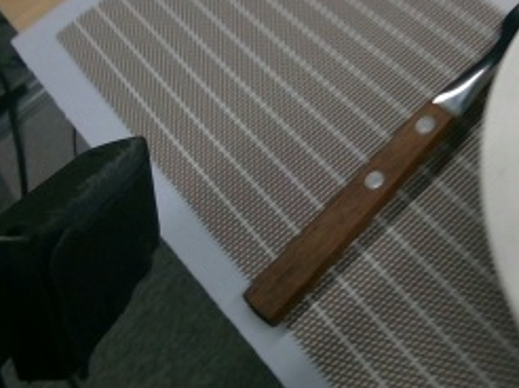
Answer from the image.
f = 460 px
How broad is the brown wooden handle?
0.015 m
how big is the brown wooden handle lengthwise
0.107 m
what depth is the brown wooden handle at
0.163 m
